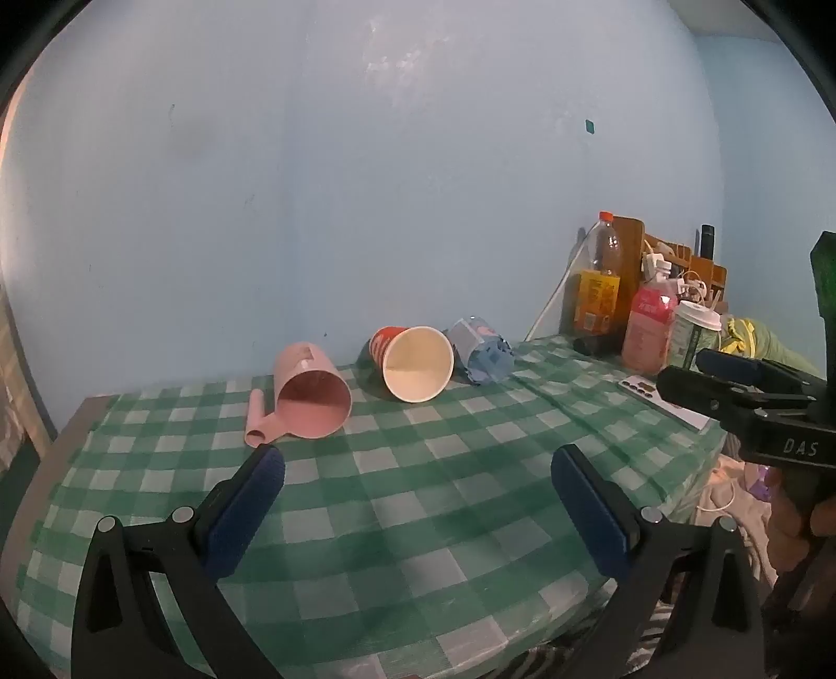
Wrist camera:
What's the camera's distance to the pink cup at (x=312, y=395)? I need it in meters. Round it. 0.35 meters, roughly.
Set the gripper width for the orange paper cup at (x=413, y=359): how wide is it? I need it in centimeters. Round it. 9 centimeters
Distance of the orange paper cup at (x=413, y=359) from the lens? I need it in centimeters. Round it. I'd estimate 39 centimeters.
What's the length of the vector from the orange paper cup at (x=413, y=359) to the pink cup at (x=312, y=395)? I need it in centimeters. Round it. roughly 13 centimeters
